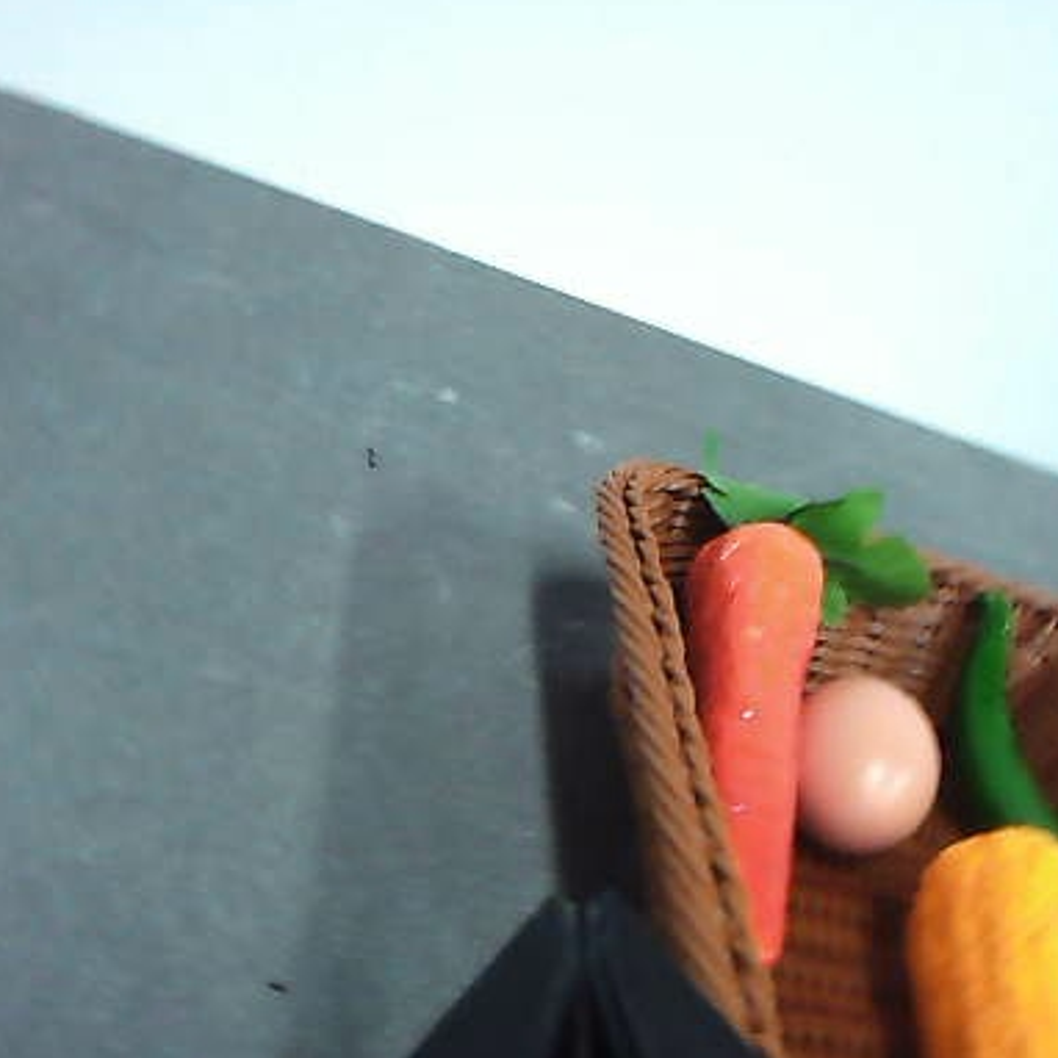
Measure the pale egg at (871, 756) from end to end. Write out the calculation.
True span ≈ 5.1 cm
Edge pixels: (871, 677), (871, 851)
Apparent span = 851 - 677 = 174 px
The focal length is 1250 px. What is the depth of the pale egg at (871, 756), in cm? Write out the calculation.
Distance from the camera = focal length * true span / apparent span = 1250 * 5.1 / 174 = 36.6 cm
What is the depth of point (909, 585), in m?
0.414
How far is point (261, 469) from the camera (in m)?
0.434
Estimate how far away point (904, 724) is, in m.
0.349
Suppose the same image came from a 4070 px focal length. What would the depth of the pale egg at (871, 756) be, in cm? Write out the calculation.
Distance from the camera = focal length * true span / apparent span = 4070 * 5.1 / 174 = 119.3 cm
